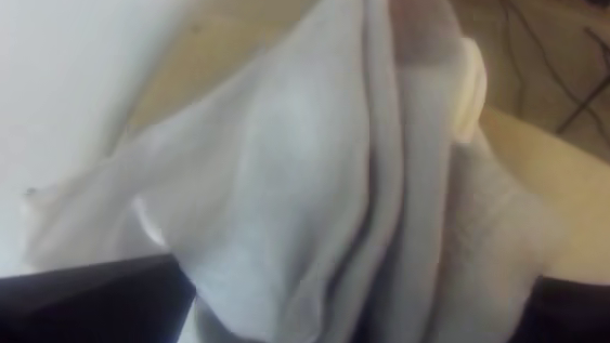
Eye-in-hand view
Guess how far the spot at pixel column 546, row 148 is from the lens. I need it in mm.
approximately 190 millimeters
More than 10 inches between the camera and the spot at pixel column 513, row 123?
no
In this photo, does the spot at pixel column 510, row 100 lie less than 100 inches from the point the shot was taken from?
yes
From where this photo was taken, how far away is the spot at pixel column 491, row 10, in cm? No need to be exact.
approximately 109 centimeters
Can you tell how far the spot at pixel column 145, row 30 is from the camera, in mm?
approximately 523 millimeters
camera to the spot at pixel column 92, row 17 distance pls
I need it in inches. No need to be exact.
approximately 17 inches
